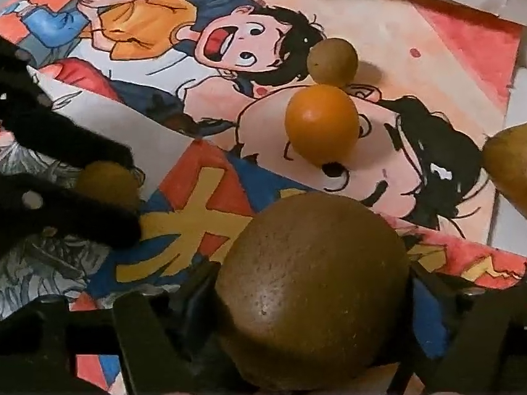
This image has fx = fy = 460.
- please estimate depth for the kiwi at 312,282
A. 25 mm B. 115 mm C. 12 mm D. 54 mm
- B
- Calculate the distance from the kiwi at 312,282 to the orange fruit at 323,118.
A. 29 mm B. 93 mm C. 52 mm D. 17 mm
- B
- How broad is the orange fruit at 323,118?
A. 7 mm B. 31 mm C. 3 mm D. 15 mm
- B
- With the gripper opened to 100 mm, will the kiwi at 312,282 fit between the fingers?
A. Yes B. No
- A
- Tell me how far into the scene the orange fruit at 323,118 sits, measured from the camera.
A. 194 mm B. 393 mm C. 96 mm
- A
